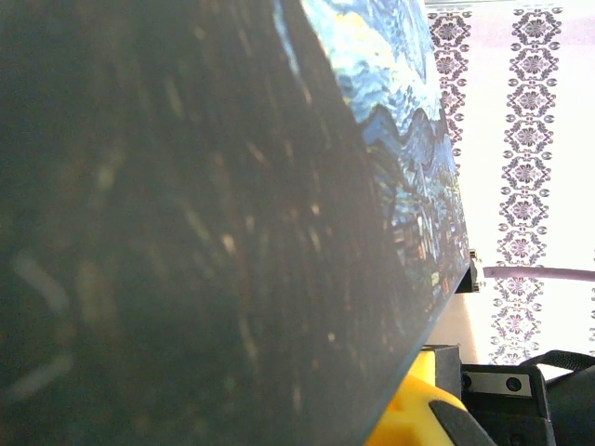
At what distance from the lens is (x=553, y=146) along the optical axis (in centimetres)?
56.9

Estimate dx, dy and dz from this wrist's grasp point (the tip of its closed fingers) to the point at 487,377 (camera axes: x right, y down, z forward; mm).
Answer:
(89, 35, 72)

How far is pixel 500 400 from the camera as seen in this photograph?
16.0 cm

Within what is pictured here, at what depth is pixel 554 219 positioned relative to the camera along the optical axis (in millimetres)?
562

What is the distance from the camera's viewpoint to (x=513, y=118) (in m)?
0.586

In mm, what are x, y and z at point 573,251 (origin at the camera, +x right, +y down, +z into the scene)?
(431, 39, 553)

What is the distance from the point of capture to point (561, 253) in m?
0.556

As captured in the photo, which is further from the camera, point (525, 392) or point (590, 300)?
point (590, 300)

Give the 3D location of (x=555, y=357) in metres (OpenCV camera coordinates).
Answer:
(0.382, 0.190, 0.522)

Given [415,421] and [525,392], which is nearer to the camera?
[415,421]

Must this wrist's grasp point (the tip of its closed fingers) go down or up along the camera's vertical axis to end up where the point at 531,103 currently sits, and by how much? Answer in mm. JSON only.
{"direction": "up", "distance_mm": 231}

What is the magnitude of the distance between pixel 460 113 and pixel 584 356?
1.324ft

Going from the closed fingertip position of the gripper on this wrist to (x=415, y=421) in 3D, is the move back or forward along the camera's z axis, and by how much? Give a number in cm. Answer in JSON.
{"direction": "back", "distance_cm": 3.6}

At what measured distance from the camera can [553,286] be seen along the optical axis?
555 mm

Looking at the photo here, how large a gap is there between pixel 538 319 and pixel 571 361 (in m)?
0.072

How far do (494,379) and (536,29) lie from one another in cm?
65.0

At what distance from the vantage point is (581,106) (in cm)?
56.4

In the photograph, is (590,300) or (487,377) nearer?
(487,377)

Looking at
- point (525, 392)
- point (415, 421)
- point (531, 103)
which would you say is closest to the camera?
point (415, 421)

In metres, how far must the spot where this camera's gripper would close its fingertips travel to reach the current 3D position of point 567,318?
0.626

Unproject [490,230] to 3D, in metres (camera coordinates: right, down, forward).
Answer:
(0.319, 0.008, 0.583)

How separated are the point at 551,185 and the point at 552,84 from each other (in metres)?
0.163

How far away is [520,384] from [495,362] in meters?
0.484

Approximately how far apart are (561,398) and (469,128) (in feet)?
1.660

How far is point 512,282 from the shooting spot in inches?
22.43

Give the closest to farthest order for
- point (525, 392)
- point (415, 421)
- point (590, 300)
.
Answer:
point (415, 421) → point (525, 392) → point (590, 300)

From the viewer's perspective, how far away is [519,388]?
0.158 meters
